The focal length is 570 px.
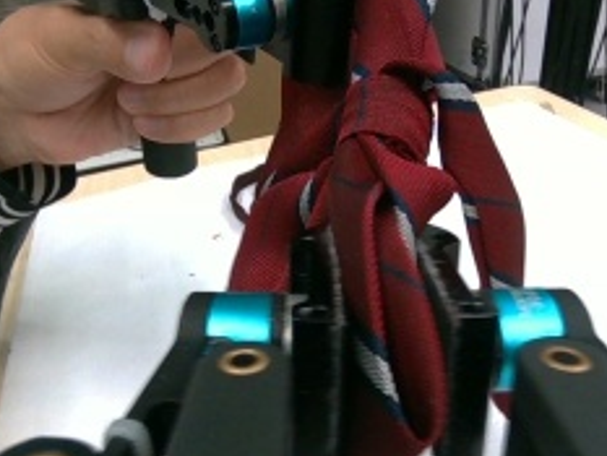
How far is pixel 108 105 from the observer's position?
23.8 centimetres

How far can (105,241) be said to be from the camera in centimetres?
45.2

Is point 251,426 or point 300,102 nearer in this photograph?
point 251,426

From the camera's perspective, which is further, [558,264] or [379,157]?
[558,264]

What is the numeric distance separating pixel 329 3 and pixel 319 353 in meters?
0.088

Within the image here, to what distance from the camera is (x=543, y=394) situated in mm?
63

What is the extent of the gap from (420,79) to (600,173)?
1.387 ft

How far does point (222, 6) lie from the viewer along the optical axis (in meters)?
0.137

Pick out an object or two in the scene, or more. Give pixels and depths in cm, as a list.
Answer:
- fabric (384, 157): 9.0 cm

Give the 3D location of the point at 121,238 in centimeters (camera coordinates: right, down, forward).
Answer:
(-14.6, 0.9, 45.4)

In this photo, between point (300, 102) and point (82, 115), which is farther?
point (82, 115)

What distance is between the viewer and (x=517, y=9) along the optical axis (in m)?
1.207

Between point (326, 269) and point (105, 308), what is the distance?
31.7cm

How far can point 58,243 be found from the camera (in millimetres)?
457

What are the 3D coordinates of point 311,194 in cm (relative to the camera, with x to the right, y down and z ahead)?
(0.2, -0.7, 11.1)

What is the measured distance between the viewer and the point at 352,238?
8.9cm

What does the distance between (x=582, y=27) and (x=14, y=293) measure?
1284mm

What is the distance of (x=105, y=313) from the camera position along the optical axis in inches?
14.64
